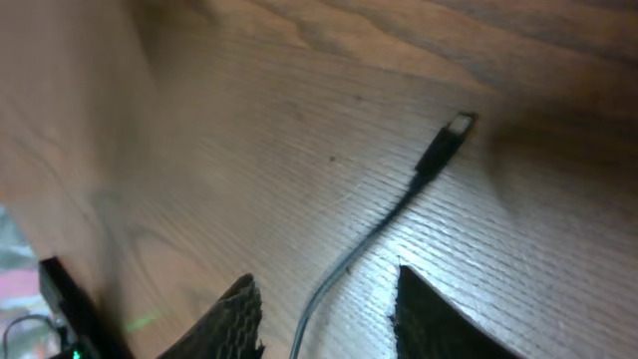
For pixel (217, 264) and pixel (359, 44), which is farther from the camera?
=> pixel (217, 264)
Distance of pixel (296, 191) from the lens (mm)? Just the number.
=> 192
What distance separates pixel (296, 191) from pixel (359, 44) (mm)? Just the number.
=> 88
distance from pixel (360, 249) to pixel (496, 85) (mm)? Just the number.
=> 99
Report the depth value at pixel (370, 191). (in mm) Just the number.
=> 163
I want to know how far pixel (264, 289) is from the camera. (in mm) Just the number.
=> 220
Which is at a greater distance from the camera, pixel (496, 85) or pixel (360, 249)?
=> pixel (360, 249)
